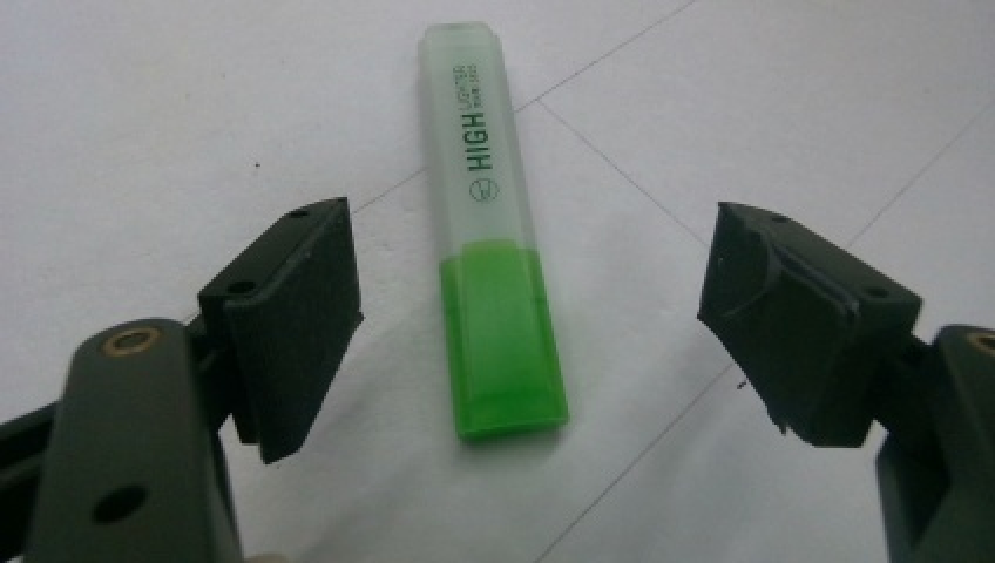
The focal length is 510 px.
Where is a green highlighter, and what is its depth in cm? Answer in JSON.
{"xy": [491, 235], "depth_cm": 12.2}
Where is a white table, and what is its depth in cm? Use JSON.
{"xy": [822, 106], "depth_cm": 15.9}
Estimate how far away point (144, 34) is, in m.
0.166
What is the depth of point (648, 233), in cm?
13.7
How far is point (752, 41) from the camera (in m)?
0.171
